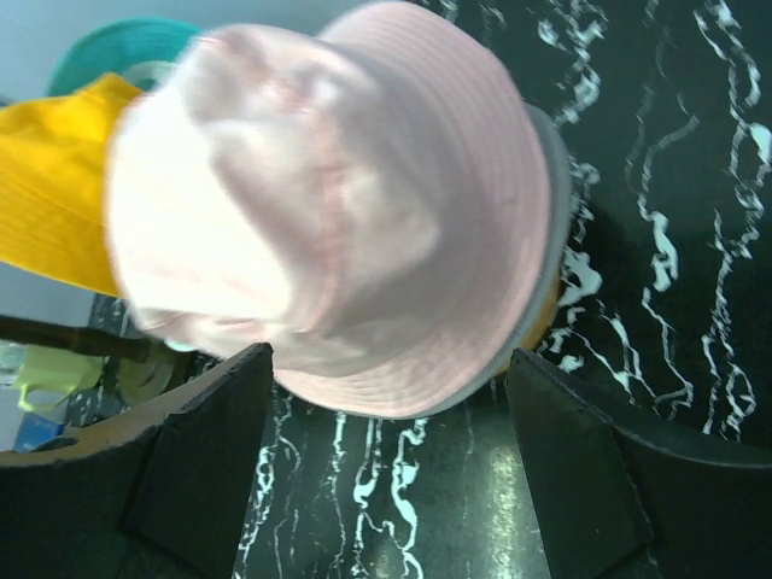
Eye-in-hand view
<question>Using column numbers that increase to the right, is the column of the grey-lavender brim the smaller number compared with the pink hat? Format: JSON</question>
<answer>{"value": "no"}</answer>
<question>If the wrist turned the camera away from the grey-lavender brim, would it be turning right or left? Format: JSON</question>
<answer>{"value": "left"}</answer>
